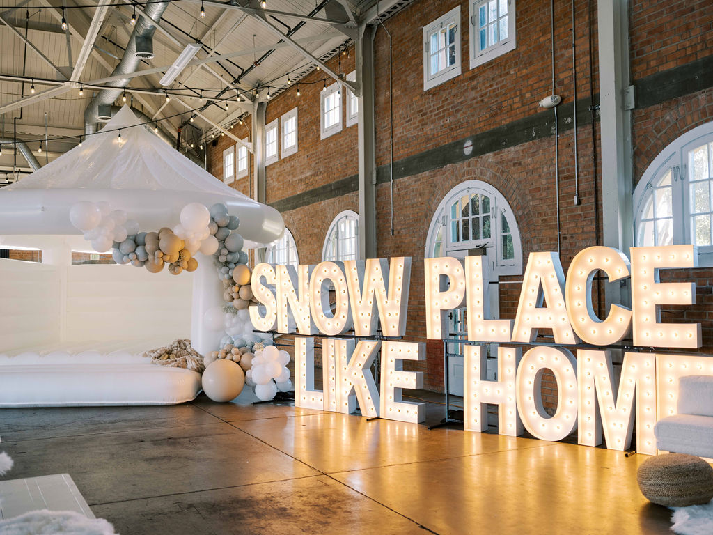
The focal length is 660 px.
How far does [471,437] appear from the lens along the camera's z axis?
5.66 metres

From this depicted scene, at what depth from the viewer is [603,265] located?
5133mm

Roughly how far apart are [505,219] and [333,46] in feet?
15.8

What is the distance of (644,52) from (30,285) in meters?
7.86

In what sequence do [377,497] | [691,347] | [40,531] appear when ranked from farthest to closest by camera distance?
1. [691,347]
2. [377,497]
3. [40,531]

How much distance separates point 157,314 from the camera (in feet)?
32.5

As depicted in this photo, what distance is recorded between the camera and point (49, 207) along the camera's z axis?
22.9 feet

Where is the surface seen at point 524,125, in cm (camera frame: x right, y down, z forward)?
(185, -155, 722)

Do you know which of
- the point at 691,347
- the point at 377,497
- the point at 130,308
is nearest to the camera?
the point at 377,497

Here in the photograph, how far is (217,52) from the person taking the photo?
12562 mm

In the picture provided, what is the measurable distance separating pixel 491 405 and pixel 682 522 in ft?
13.3

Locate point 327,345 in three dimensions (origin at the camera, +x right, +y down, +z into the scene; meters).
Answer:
(-0.30, 0.82, 6.89)

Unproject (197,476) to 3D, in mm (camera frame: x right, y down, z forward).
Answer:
(-1078, 1413, 4461)

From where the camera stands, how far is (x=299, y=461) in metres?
4.84

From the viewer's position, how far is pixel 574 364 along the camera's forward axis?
5.29 metres

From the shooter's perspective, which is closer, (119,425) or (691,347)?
(691,347)

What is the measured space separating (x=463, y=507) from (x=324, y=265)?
358 cm

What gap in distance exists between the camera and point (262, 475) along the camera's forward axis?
4.48m

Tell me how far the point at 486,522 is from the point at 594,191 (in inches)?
154

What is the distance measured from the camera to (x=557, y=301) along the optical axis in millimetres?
5359

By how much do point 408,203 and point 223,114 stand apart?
8.15 m

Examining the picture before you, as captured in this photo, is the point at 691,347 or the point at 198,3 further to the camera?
the point at 198,3

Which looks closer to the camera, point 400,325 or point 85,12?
point 400,325
